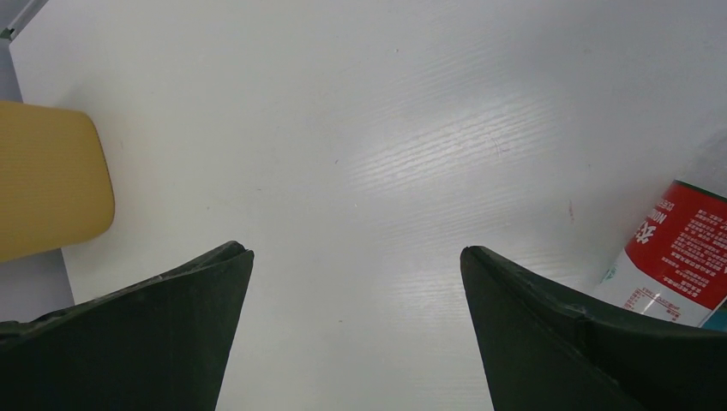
### What distance separates the surface at (490, 216) from the camera?
[A] 452 millimeters
[B] 300 millimeters
B

### What distance separates the surface at (476, 100) from the camera?
[A] 573 millimeters
[B] 294 millimeters
B

### What distance separates the surface at (74, 268) from the camera?
[A] 317 millimeters
[B] 648 millimeters
B

